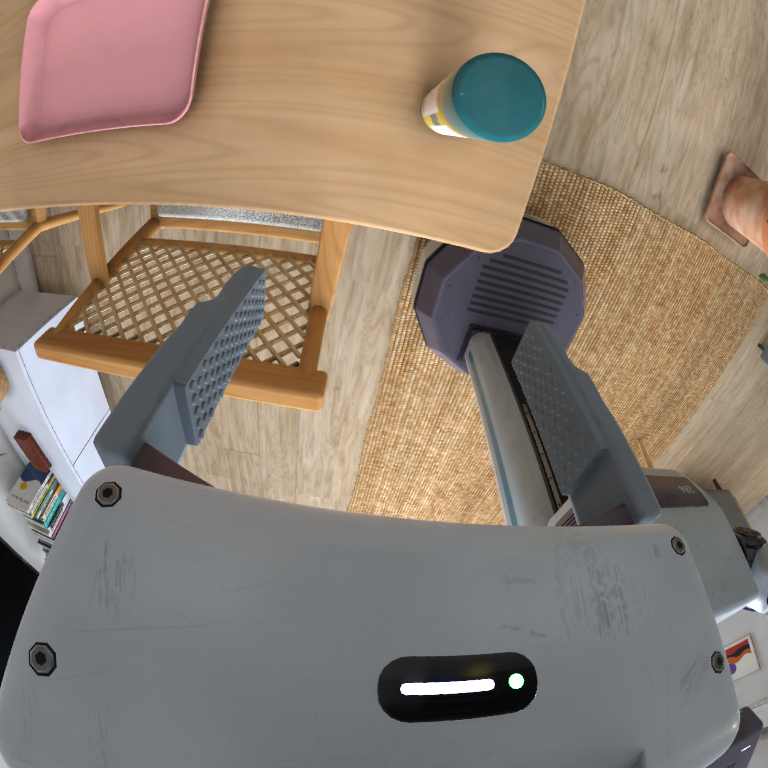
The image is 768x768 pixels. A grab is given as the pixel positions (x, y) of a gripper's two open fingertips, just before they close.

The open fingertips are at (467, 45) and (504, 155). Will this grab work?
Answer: Yes

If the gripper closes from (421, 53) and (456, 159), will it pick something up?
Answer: No

